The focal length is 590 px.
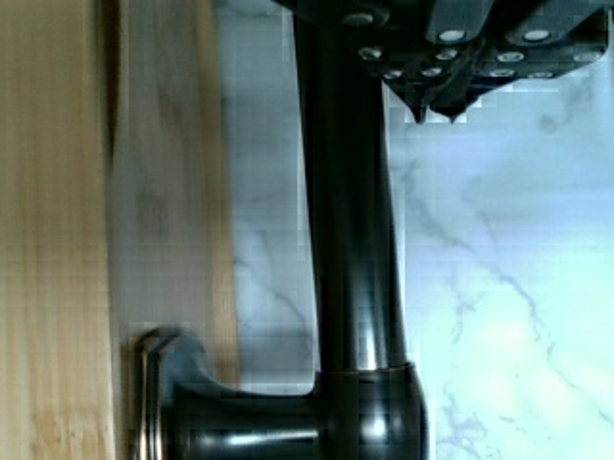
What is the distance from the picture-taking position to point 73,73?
97mm

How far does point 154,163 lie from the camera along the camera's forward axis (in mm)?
135

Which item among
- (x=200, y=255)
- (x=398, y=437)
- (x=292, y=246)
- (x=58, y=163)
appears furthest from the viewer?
(x=292, y=246)

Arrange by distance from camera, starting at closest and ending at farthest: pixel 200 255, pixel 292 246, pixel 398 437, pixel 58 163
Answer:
pixel 58 163 < pixel 398 437 < pixel 200 255 < pixel 292 246

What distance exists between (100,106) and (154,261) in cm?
4.2

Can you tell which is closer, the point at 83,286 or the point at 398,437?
the point at 83,286

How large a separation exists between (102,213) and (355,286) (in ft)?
0.188

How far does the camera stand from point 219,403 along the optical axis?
13.0 cm

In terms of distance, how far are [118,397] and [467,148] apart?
0.510 ft

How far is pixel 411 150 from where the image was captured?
0.711 ft

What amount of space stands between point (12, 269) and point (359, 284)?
69 millimetres

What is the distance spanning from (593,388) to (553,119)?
0.096 m

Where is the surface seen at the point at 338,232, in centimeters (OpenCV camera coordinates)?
(0.7, 0.1, 13.2)

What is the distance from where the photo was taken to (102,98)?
102 mm

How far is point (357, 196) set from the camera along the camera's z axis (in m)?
0.131

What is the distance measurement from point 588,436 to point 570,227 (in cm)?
7.3

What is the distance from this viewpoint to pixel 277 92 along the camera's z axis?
0.222 metres

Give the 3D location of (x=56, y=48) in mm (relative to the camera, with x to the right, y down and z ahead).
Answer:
(-41, -30, 97)

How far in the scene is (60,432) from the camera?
0.334ft

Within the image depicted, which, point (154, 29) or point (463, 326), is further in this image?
point (463, 326)

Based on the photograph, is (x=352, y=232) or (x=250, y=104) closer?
(x=352, y=232)

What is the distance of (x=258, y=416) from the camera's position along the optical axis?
0.130 meters

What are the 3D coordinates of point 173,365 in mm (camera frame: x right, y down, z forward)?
(-29, 30, 131)
